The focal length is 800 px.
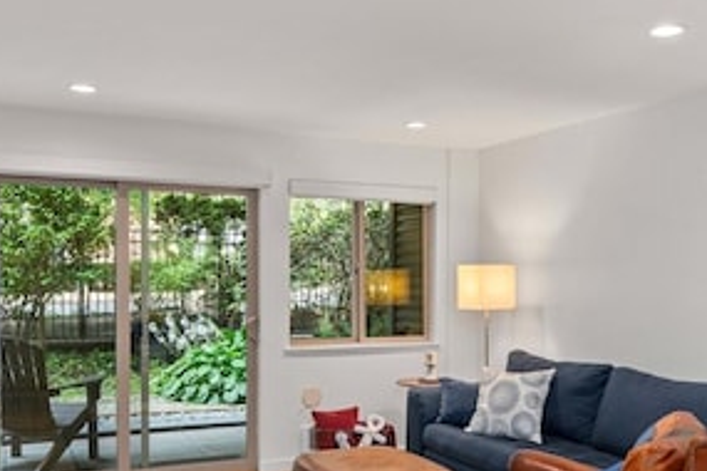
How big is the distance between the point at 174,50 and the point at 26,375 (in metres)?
2.49

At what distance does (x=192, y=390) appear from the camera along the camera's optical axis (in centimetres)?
548

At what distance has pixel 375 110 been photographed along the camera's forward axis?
15.8 feet

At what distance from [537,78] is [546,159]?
148 centimetres

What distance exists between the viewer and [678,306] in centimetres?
430

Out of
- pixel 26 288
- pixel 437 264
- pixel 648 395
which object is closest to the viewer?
pixel 648 395

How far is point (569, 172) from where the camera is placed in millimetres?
5207

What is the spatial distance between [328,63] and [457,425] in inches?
89.0

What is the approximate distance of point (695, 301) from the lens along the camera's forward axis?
4187 mm

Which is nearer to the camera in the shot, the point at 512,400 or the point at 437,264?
the point at 512,400

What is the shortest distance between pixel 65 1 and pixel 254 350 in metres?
3.01

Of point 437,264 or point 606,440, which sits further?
point 437,264

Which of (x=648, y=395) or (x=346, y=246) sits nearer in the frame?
(x=648, y=395)

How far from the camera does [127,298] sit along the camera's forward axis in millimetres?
5256

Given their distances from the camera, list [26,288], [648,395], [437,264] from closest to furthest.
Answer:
[648,395], [26,288], [437,264]

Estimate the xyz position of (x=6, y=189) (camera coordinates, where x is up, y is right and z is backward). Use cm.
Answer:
(27, -210, -504)

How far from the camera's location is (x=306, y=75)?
405cm

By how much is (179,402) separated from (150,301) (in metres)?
0.73

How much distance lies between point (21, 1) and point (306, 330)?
3.19 metres

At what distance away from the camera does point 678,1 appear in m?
2.89

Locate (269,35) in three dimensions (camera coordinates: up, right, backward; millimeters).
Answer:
(817, -342, -3418)

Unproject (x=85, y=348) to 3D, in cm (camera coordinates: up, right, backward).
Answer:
(-73, -169, -518)

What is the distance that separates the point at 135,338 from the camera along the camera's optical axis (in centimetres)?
529
